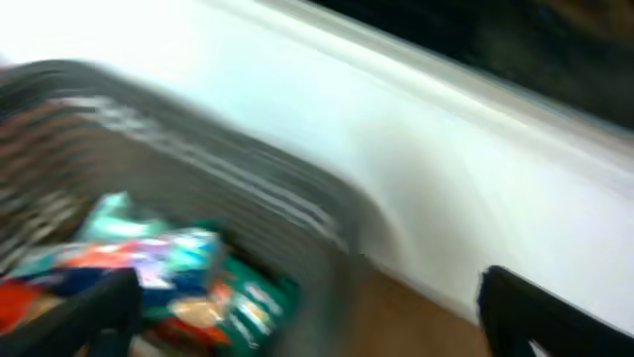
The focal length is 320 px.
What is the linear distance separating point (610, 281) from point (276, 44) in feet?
1.719

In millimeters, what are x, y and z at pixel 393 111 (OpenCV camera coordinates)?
(95, -78, 384)

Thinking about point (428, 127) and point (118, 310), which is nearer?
point (118, 310)

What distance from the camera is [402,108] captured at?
37.6 centimetres

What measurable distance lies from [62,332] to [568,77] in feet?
1.461

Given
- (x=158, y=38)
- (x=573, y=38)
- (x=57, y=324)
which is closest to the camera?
(x=57, y=324)

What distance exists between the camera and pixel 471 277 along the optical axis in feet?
1.729

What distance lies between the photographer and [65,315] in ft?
0.224

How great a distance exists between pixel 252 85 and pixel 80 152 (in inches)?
10.10

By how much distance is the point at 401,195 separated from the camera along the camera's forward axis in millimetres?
470

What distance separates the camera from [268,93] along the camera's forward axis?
0.442m

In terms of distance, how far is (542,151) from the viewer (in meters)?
0.342

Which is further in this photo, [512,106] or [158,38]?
[158,38]

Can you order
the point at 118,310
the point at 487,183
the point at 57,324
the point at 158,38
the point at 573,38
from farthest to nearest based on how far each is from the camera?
the point at 158,38 > the point at 487,183 > the point at 573,38 > the point at 118,310 > the point at 57,324

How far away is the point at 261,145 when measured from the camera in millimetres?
369

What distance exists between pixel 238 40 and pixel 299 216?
236mm

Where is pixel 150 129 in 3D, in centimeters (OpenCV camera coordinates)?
(-20.0, -5.8, 39.1)

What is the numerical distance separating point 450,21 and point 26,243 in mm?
596

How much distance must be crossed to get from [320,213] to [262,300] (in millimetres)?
140

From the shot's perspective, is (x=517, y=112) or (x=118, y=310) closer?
(x=118, y=310)

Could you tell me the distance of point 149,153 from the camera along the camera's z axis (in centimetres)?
42.7

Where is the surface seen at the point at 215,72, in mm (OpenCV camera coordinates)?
(-139, -147, 454)

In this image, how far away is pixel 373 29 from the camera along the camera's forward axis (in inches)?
14.35
